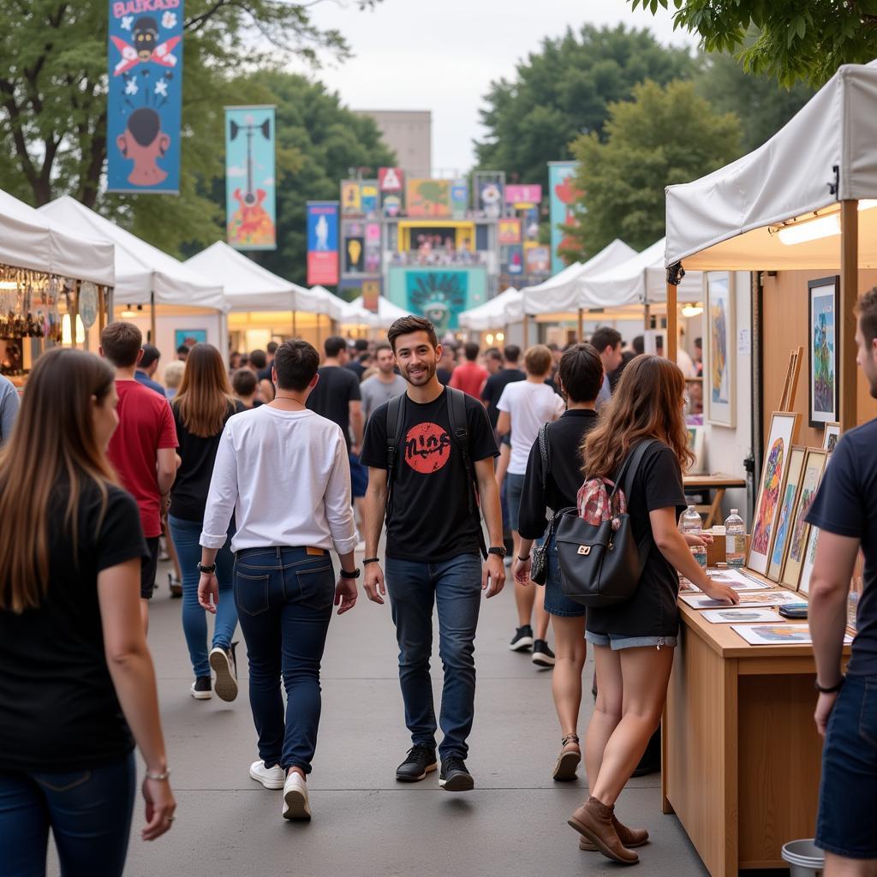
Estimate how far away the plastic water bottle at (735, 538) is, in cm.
570.3
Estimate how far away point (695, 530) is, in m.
5.59
